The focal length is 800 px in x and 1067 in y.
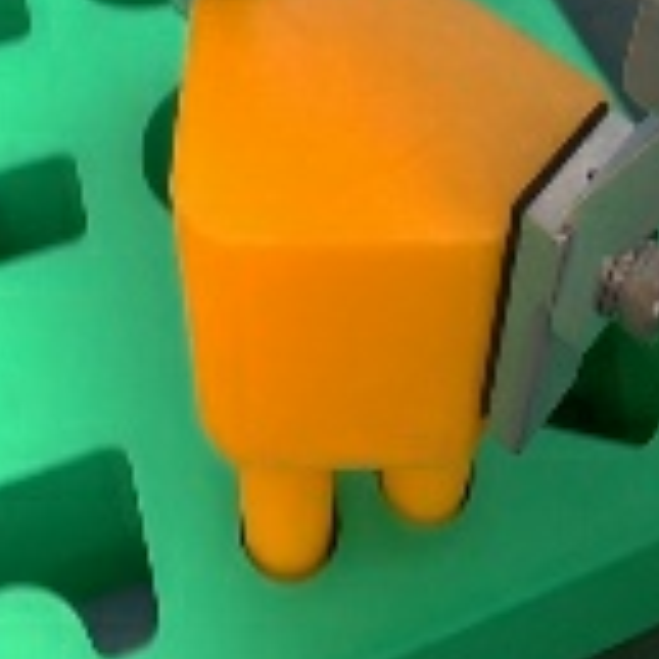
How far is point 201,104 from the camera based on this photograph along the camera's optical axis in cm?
12.2

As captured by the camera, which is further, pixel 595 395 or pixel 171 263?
pixel 595 395

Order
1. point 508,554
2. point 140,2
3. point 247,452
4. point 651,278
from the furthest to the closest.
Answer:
1. point 140,2
2. point 508,554
3. point 247,452
4. point 651,278

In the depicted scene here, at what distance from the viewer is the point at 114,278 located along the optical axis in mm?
203

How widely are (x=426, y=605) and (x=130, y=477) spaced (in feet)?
0.24

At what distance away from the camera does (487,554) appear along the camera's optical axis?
0.17 m

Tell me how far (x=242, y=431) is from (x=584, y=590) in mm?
90

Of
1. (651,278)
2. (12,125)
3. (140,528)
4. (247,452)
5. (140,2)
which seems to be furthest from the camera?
(140,2)

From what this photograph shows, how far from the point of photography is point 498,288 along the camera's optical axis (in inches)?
4.52

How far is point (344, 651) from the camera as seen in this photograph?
0.16 metres

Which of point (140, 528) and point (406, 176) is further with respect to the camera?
point (140, 528)

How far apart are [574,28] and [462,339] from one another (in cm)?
24.4

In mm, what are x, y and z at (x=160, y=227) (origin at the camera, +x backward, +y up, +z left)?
(-212, 20, 44)

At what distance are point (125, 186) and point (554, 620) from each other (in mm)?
139

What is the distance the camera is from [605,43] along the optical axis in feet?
1.04

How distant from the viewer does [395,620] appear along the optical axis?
16.0 cm

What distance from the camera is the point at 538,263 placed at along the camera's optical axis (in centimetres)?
10.9

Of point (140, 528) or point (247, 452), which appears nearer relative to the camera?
point (247, 452)

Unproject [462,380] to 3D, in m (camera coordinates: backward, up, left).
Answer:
(-0.123, -0.006, -0.021)

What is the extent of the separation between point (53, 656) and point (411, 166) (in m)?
0.10

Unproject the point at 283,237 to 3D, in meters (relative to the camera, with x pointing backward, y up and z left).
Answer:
(-0.108, 0.009, 0.006)

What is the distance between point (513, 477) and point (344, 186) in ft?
0.28

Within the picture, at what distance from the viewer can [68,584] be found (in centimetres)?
20.3
